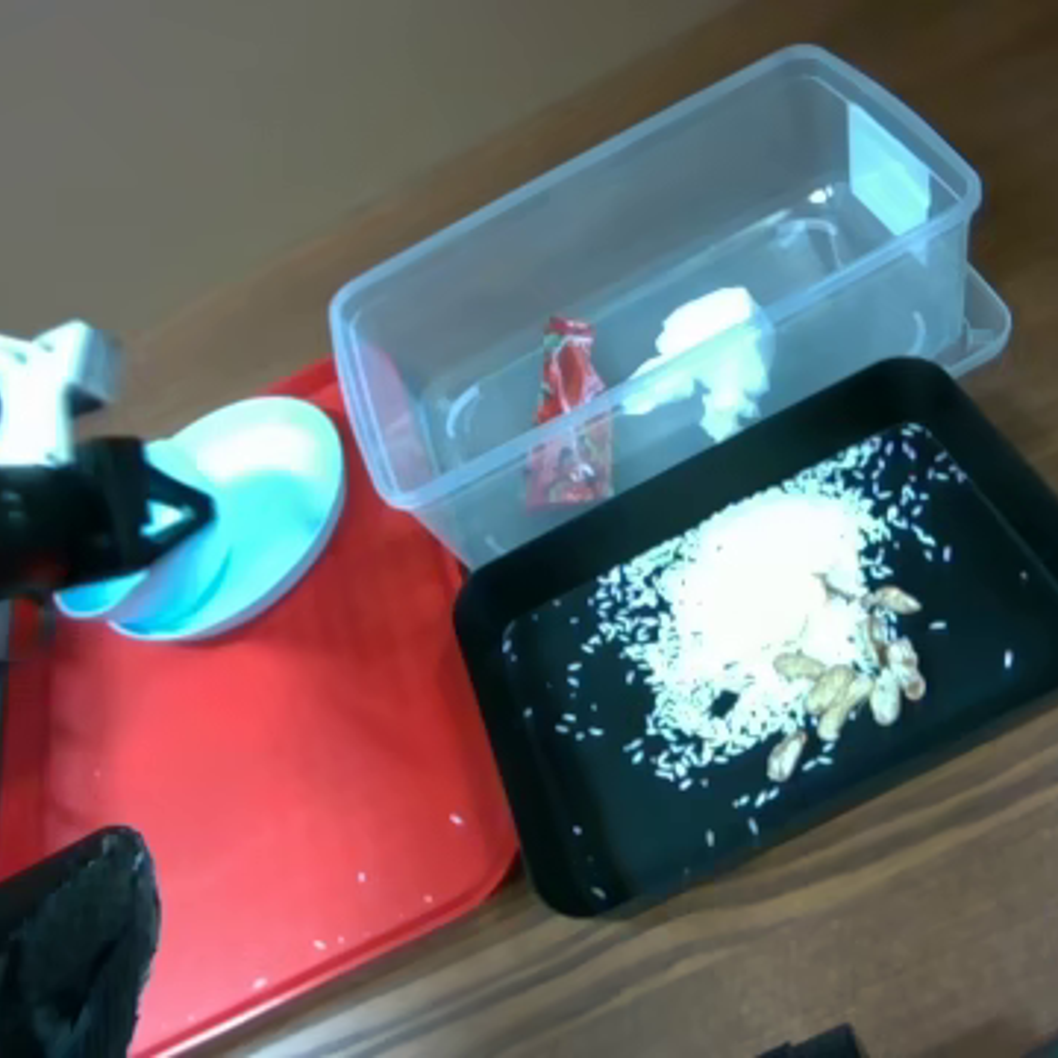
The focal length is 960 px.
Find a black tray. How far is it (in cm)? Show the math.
Location: (1027, 592)
Endpoints: (501, 766), (1050, 492)
Apparent span = √((1050 − 501)² + (766 − 492)²) = 614 px
Physical span ≈ 26.9 cm
Distance = focal length × physical span ÷ apparent span = 960 × 26.9 ÷ 614 = 42.1 cm
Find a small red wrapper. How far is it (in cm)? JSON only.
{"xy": [571, 465], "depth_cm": 45.9}
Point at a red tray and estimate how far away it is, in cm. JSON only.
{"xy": [277, 745], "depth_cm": 50.7}
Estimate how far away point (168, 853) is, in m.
0.493
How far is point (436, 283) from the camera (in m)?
0.553
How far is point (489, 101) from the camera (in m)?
0.763
